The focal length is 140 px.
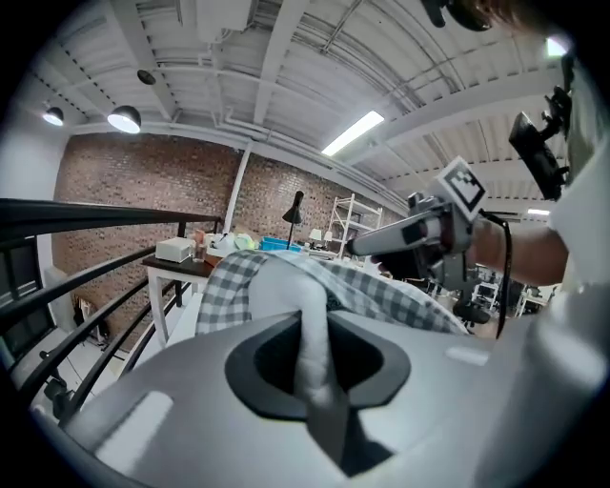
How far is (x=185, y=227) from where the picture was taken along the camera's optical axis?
102.6cm

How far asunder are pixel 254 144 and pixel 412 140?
2.944 meters

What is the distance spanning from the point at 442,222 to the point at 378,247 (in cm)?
8.2

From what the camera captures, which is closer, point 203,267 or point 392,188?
point 203,267

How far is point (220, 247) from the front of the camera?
2.044 ft

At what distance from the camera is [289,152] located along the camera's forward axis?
9.126 ft

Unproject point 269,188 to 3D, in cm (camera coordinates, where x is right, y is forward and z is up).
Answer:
(-80.3, 275.2, 105.5)

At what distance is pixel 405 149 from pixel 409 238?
313.7cm

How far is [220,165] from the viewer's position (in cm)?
233.4

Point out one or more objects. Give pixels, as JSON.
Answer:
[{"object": "white pillow", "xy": [310, 342]}]

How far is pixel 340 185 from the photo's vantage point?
3373 millimetres

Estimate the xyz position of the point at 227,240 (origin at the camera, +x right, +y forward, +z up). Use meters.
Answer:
(-0.392, 0.638, 0.000)

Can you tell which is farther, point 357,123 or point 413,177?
point 413,177

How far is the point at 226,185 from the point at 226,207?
1.391 ft

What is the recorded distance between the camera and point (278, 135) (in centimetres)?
215.9

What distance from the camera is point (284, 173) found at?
2.834 m

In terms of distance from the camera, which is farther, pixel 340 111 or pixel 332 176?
pixel 332 176

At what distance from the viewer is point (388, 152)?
2.401 metres
